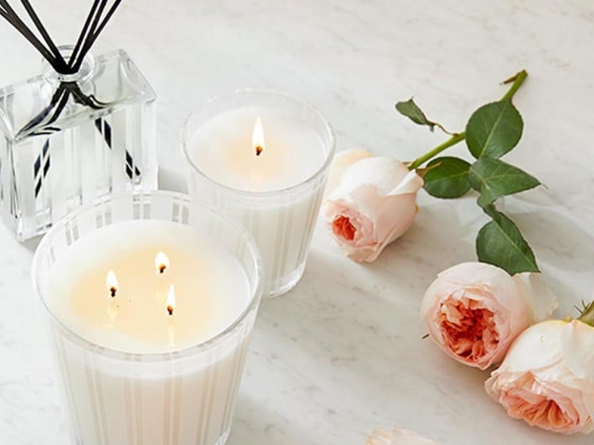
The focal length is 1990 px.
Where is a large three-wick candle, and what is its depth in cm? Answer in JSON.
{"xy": [148, 328], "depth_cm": 88.8}
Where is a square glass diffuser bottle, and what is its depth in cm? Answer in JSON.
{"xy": [68, 140], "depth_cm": 99.2}
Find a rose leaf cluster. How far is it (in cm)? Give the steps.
Location: (482, 175)
Edges: (469, 117), (512, 273)
Apparent size = √((512 − 469)² + (273 − 117)²) = 162 px
Actual size ≈ 8.4 cm
Distance = focal length × actual size ÷ apparent size = 1990 × 8.4 ÷ 162 = 103.2 cm
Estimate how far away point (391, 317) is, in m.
1.007
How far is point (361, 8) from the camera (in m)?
1.179
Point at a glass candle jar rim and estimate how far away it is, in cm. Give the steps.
Location: (158, 354)
Edges: (34, 261), (260, 291)
Apparent size = √((260 − 34)² + (291 − 261)²) = 228 px
Actual size ≈ 10.3 cm
Distance = focal length × actual size ÷ apparent size = 1990 × 10.3 ÷ 228 = 89.9 cm
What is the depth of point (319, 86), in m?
1.124
